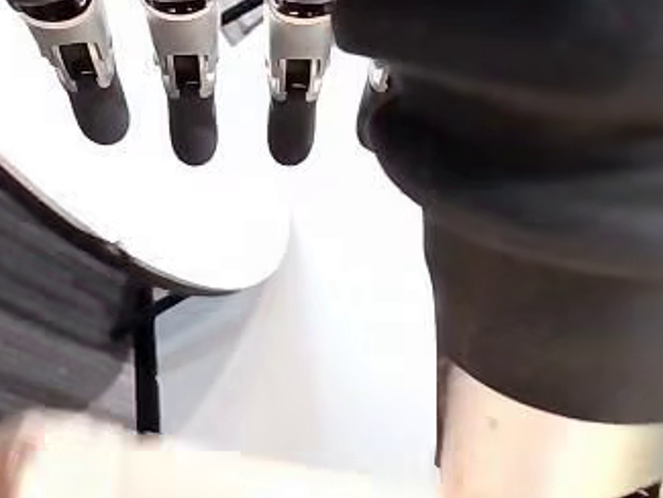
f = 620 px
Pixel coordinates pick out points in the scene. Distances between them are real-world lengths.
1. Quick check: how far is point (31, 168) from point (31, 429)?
Around 48 cm, point to point.
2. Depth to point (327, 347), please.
Point (327, 347) sits about 78 cm away.
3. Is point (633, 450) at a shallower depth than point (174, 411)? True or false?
true
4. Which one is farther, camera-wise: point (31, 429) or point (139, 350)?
Point (139, 350), it's more distant.
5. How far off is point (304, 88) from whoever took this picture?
Point (304, 88) sits about 17 cm away.
